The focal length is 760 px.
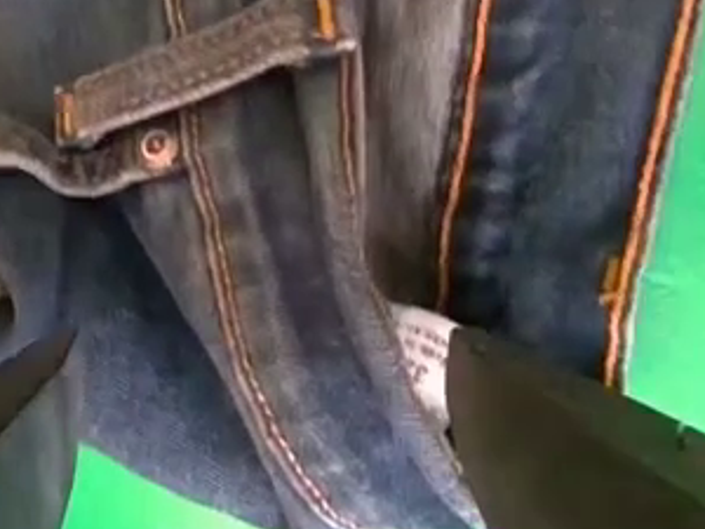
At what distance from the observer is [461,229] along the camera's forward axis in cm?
14.3

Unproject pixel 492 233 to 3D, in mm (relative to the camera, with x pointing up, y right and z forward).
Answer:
(6, 24, 143)

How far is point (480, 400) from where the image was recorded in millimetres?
106

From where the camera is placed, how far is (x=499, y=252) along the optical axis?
14.4 cm

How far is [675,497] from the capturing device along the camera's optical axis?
7.2 centimetres

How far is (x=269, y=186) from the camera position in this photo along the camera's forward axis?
135mm

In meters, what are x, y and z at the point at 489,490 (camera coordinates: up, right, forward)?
(-0.029, 0.017, 0.104)

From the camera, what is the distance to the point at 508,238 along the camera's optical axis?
143mm

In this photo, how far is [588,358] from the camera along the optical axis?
0.14 meters

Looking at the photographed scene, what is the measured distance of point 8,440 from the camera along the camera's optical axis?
68 millimetres

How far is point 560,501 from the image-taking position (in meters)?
0.09

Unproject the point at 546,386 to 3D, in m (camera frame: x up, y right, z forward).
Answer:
(-0.014, 0.021, 0.091)
